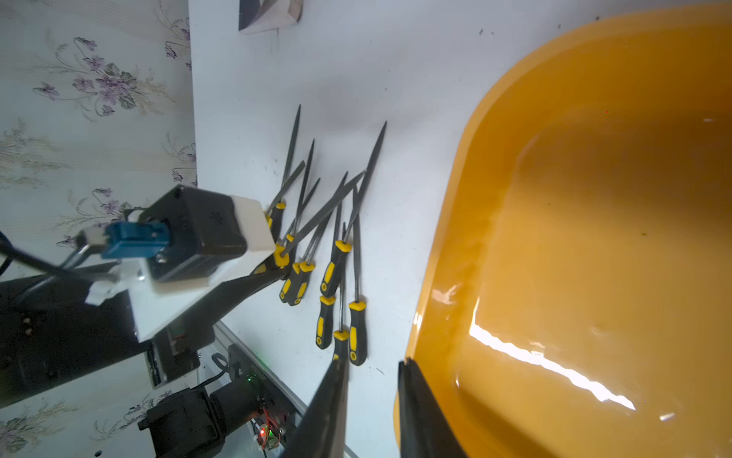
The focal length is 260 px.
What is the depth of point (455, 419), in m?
0.20
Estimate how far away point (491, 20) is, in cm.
17.4
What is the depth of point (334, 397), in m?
0.07
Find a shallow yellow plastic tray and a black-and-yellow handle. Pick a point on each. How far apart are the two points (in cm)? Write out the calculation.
Shallow yellow plastic tray: at (570, 341), depth ≈ 16.0 cm
Black-and-yellow handle: at (357, 339), depth ≈ 26.3 cm
Difference across the image ≈ 14.3 cm
Depth difference = 26.3 − 16.0 = 10.3 cm
Distance = √(difference across the image² + depth difference²) = √(14.3² + 10.3²) = 17.6 cm
